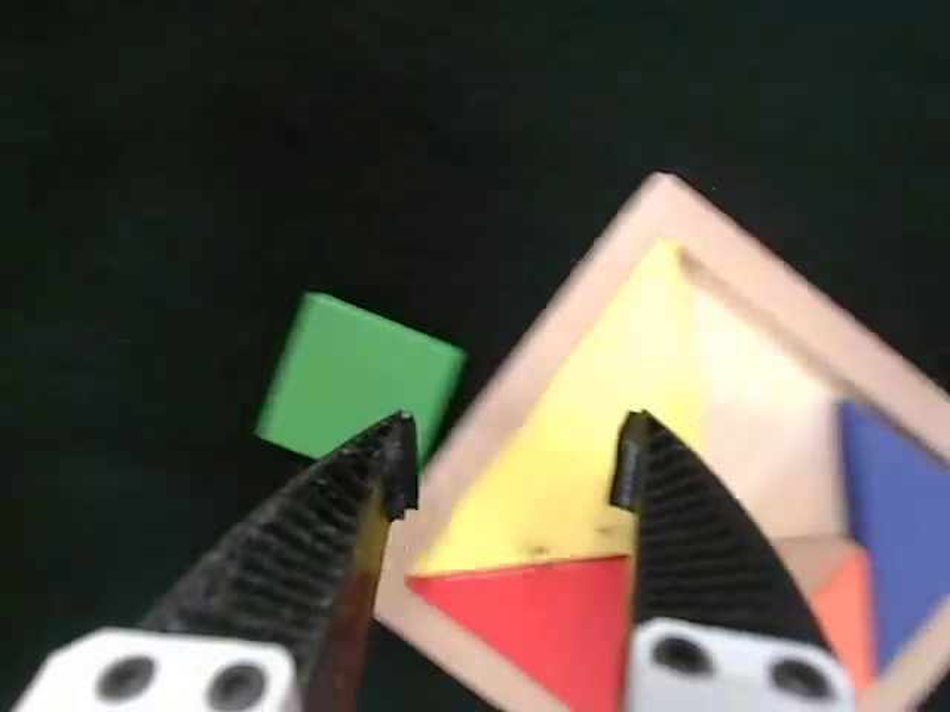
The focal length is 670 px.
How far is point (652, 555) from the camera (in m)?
0.093
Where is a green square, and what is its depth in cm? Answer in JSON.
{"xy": [354, 367], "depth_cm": 15.3}
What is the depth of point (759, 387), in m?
0.159
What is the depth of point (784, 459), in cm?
16.0
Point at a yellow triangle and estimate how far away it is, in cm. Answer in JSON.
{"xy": [536, 508], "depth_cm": 15.8}
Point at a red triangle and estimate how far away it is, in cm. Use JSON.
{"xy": [555, 619], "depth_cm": 16.0}
